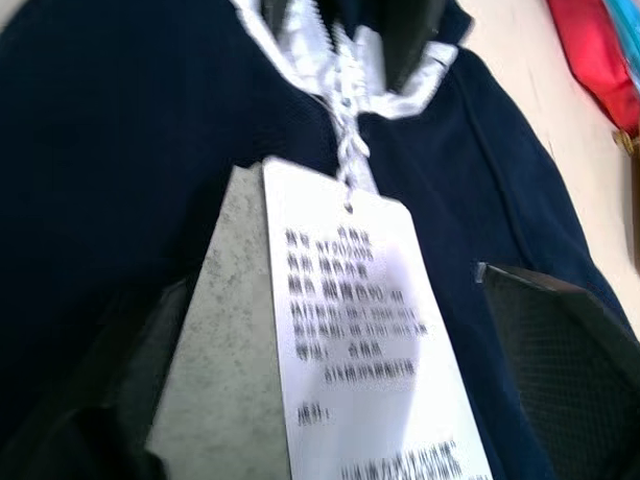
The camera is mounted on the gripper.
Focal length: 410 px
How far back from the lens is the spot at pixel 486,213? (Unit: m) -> 0.200m.
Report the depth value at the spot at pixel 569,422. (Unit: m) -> 0.069m.
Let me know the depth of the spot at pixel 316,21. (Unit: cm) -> 16.2cm.
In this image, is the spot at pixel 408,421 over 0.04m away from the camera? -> Yes.
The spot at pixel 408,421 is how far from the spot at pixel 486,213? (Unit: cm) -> 12.8cm.
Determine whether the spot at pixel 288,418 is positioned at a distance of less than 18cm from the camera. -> Yes.
